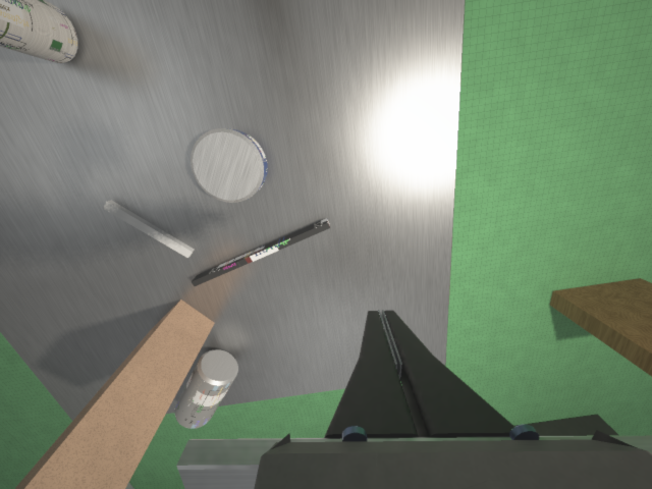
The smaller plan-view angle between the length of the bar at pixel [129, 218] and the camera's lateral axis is 38 degrees.
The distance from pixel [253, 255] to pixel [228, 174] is 114 mm.
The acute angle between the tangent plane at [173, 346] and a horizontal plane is 90 degrees.
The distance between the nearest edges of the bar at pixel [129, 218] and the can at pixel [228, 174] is 97 mm.
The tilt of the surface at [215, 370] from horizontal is 90 degrees.
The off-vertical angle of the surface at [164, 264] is 90 degrees.
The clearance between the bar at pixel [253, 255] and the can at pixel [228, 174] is 73 mm.
